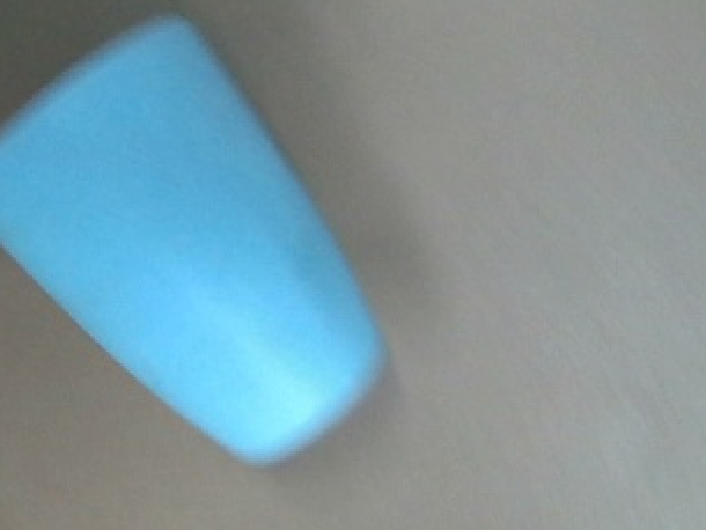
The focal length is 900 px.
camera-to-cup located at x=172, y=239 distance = 0.208 m.
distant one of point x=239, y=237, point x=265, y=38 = Point x=265, y=38.
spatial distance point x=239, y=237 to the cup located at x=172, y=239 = 0.017 m.
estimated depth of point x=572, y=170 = 0.269 m.
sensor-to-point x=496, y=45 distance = 0.265 m.
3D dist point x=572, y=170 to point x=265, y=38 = 0.099 m.
